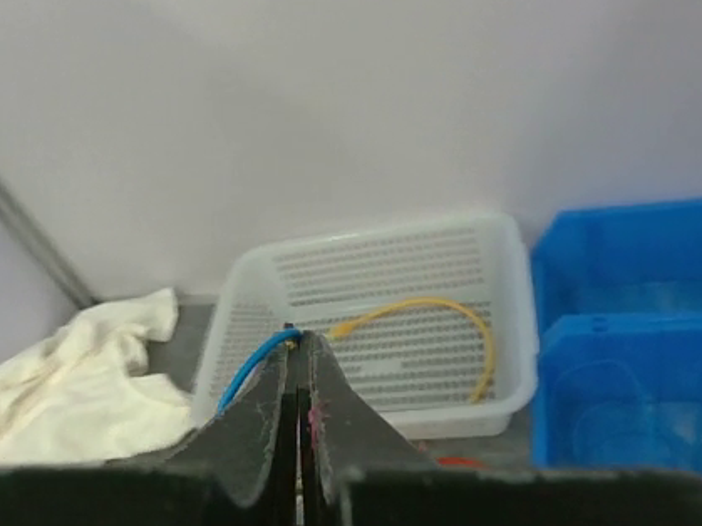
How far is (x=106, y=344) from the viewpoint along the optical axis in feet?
2.842

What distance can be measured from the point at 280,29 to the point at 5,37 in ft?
1.070

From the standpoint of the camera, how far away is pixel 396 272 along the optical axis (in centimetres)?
80.4

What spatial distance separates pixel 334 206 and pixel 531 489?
2.497 ft

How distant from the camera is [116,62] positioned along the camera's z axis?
2.298ft

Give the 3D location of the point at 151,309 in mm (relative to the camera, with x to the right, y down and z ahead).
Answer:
(-289, 66, 930)

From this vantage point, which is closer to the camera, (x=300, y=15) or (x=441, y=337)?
(x=300, y=15)

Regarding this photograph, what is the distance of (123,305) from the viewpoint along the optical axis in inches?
36.76

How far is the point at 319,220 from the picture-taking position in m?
0.813

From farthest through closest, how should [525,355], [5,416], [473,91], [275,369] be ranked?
1. [5,416]
2. [473,91]
3. [525,355]
4. [275,369]

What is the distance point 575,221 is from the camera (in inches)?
27.44

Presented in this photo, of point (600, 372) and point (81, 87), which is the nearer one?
point (600, 372)

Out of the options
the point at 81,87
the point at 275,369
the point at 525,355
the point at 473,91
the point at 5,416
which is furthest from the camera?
the point at 5,416

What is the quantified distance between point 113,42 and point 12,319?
47.2cm

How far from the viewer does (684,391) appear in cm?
62.1

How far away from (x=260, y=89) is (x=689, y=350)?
0.479 metres

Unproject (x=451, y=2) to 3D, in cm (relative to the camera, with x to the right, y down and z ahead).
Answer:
(8.8, -23.0, 58.0)

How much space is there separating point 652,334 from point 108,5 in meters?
0.605

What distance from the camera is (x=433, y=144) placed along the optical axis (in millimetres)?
695

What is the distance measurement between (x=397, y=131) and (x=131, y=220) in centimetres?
41.2

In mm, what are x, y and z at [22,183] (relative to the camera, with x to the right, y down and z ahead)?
(-458, -111, 881)

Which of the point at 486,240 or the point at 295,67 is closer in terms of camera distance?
the point at 295,67

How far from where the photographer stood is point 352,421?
0.307ft
